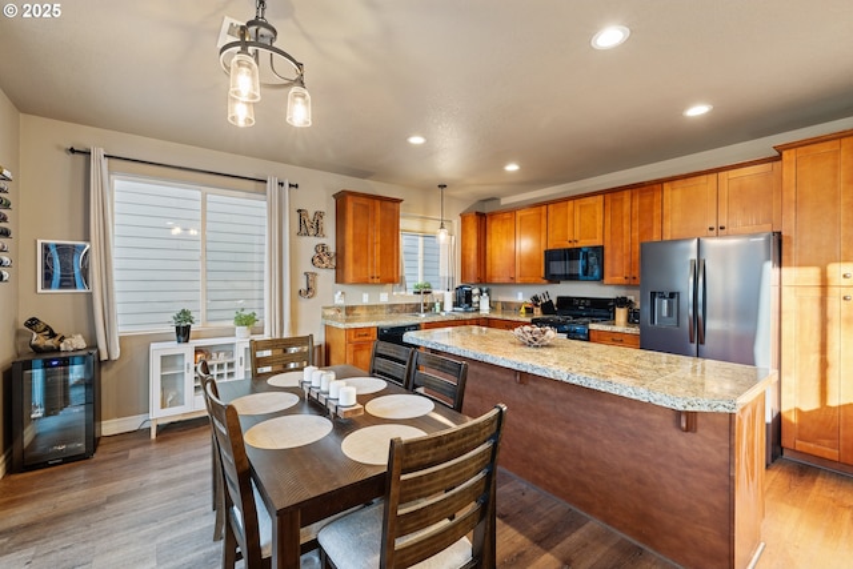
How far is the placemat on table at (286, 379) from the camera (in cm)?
215.0
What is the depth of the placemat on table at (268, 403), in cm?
178.0
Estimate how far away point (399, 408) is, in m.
1.722
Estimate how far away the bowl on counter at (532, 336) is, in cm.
235.7
